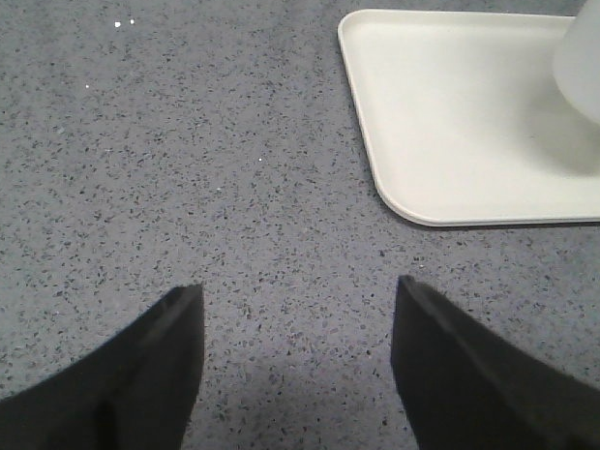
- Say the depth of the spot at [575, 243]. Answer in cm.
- 30.0 centimeters or so.
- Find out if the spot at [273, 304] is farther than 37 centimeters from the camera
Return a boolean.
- False
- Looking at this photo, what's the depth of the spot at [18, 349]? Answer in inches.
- Roughly 9.0 inches from the viewpoint.
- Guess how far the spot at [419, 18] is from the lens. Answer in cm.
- Its depth is about 40.6 centimeters.
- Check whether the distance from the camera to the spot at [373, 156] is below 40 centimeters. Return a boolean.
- True
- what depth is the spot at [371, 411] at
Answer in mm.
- Close to 231 millimeters.
